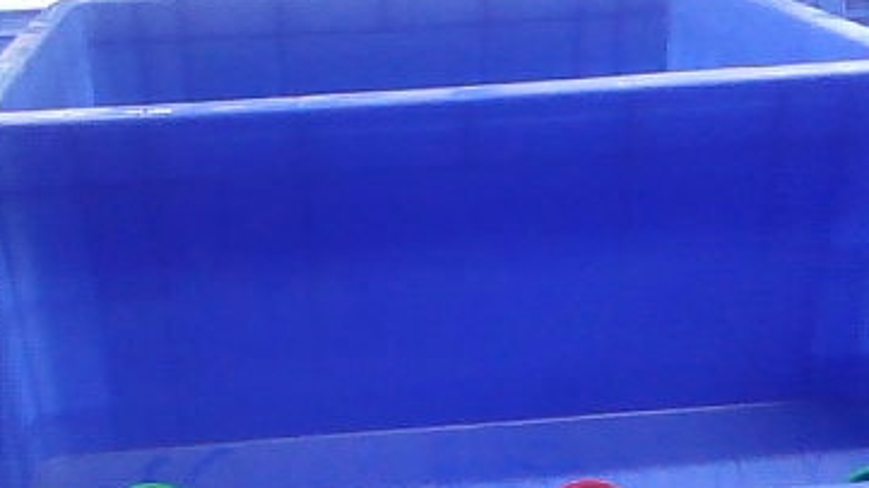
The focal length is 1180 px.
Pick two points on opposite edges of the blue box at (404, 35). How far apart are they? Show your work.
Actual span ≈ 42.8 cm
Edges: (0, 58), (813, 12)
Span in the image = √((813 - 0)² + (58 - 12)²) = 814 px
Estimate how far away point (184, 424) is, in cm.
54.1
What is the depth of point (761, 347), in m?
0.550
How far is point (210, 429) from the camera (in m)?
0.544
